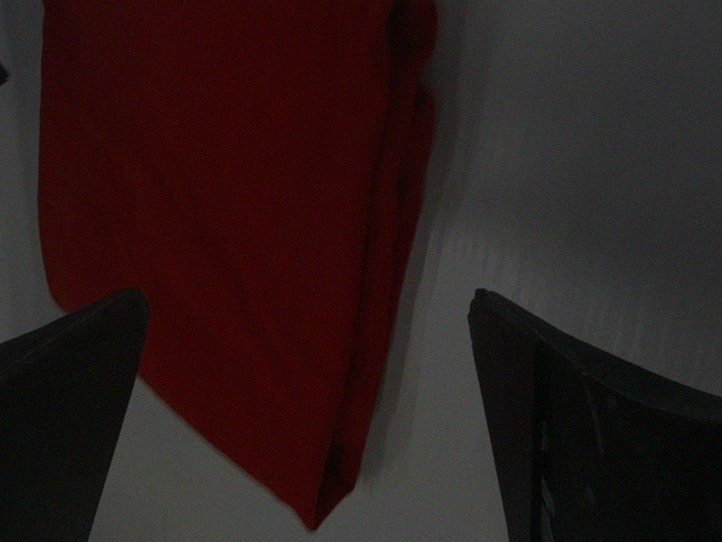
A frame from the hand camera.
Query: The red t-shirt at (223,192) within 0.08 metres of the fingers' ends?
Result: no
